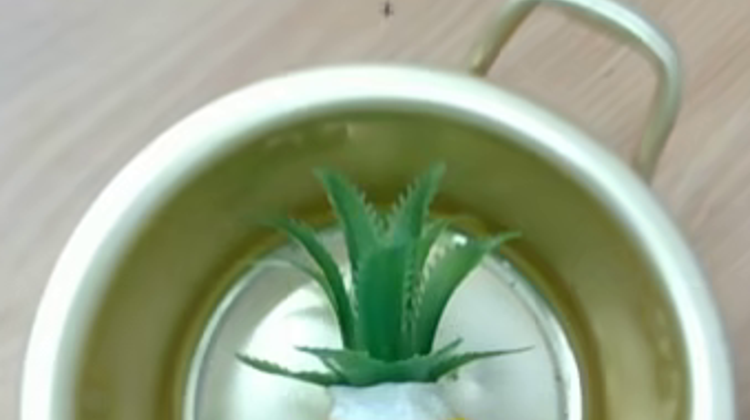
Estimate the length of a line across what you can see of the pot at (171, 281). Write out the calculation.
Actual size ≈ 16.3 cm
Edges: (22, 405), (729, 369)
Apparent size = √((729 − 22)² + (405 − 369)²) = 708 px
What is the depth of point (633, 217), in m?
0.21
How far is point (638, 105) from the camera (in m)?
0.30
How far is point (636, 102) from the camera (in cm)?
29.8
